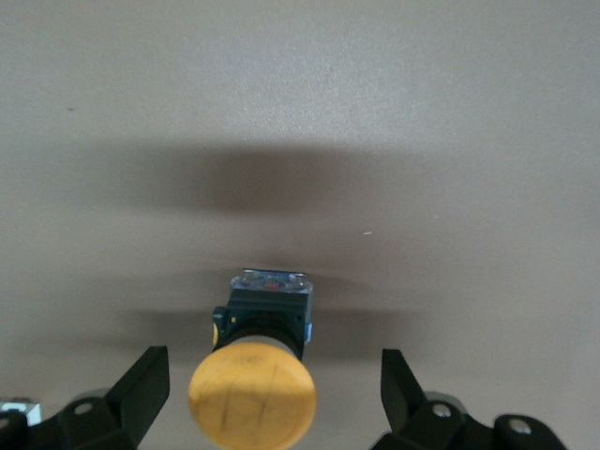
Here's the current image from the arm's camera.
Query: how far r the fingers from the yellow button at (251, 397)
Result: Approx. 2.4 inches
